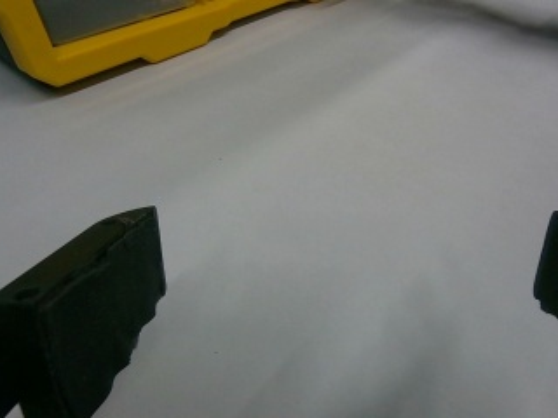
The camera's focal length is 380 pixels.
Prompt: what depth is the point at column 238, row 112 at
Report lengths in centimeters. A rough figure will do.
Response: It's roughly 25 cm from the lens.

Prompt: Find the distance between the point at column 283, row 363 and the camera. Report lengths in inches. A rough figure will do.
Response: That's 5 in.

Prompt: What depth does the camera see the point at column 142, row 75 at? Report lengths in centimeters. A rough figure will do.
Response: Somewhere near 27 cm.

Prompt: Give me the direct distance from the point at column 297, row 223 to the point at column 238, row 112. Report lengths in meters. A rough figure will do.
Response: Straight line: 0.10 m.

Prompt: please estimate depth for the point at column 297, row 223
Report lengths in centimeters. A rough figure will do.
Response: About 18 cm from the camera.

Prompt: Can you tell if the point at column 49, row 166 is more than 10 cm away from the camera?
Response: Yes

